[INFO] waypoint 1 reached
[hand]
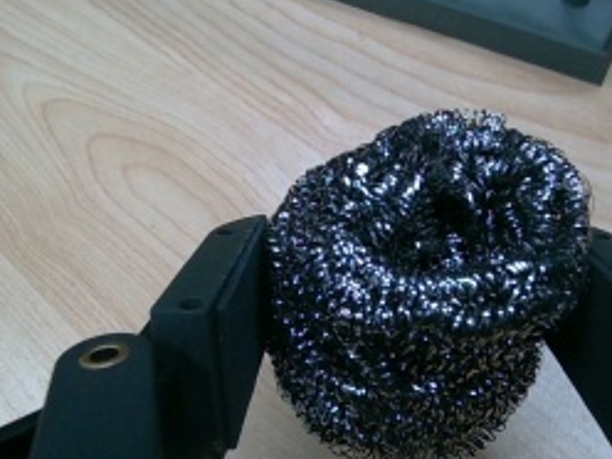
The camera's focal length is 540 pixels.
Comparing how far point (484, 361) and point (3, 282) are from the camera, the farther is point (3, 282).
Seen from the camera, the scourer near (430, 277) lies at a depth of 7.3 centimetres.
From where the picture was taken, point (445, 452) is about 8.2 centimetres away.
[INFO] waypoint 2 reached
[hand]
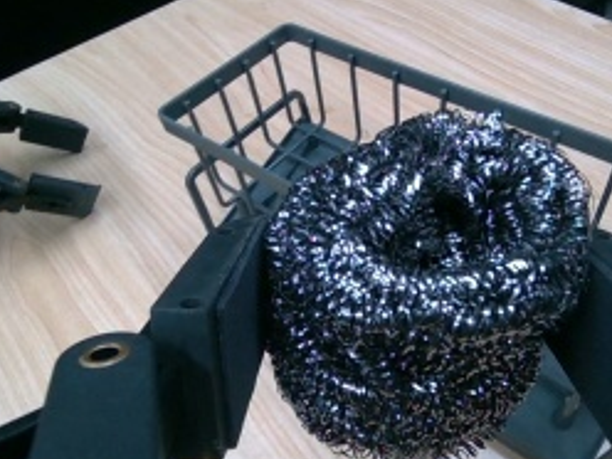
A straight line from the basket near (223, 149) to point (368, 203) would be 15.5 centimetres long.
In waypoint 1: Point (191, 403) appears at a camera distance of 7.4 centimetres.
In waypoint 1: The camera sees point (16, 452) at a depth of 6.8 centimetres.
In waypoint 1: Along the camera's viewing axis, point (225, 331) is 7.4 centimetres out.
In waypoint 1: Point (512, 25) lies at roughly 18.6 centimetres from the camera.
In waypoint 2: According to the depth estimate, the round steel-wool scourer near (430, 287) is 7.2 centimetres from the camera.
